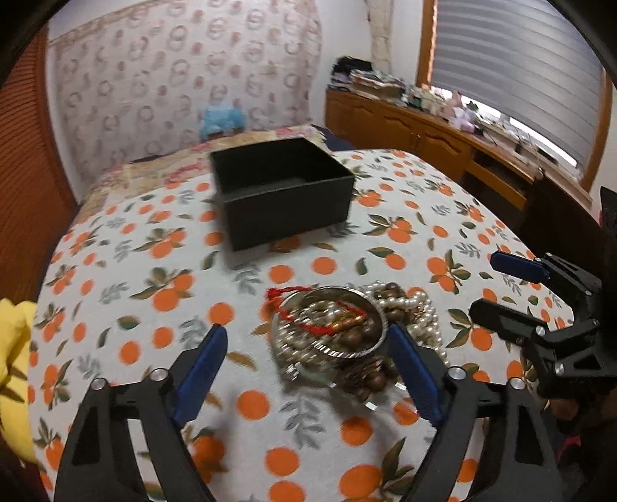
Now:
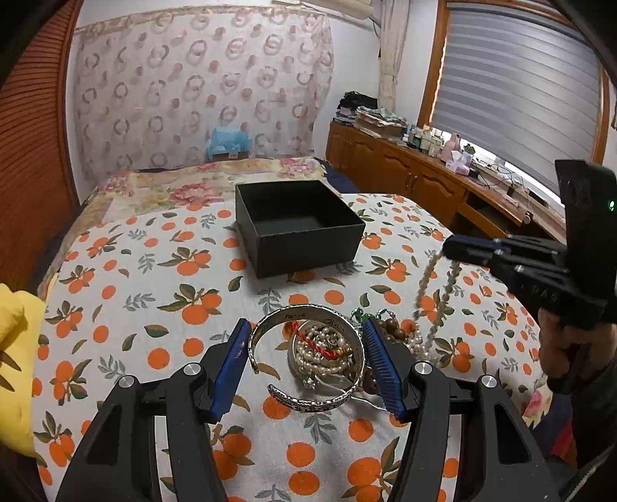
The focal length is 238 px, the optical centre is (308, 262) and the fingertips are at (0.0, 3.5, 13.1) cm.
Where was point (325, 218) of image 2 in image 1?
[312, 178]
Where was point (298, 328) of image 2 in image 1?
[279, 305]
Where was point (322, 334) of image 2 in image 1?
[309, 311]
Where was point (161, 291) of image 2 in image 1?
[134, 279]
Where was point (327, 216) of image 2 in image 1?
[314, 176]
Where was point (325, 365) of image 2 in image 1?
[310, 348]
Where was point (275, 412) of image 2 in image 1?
[252, 411]
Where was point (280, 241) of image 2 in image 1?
[254, 204]
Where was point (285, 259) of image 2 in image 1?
[264, 225]
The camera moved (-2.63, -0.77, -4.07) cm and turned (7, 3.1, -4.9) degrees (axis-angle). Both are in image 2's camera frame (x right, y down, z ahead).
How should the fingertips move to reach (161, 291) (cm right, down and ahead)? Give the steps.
In image 1: (134, 279)
Lens distortion: too large to triangulate
Depth by eye ≈ 21.7 cm
Right of the camera ≈ -15.7 cm
Down from the camera ≈ 3.1 cm
From the fingertips = (right, down, depth) - fingertips = (-15.7, 3.1, 21.7) - (0.0, 3.5, 13.1) = (-15.7, -0.4, 8.6) cm
Would the fingertips close on that exact spot? no
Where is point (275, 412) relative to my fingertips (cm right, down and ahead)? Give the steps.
In image 1: (252, 411)
Lens distortion: too large to triangulate
Depth by eye ≈ 15.3 cm
Right of the camera ≈ -2.5 cm
Down from the camera ≈ 11.3 cm
From the fingertips = (right, down, depth) - fingertips = (-2.5, 11.3, 15.3) - (0.0, 3.5, 13.1) = (-2.5, 7.8, 2.2) cm
Would the fingertips close on that exact spot? no
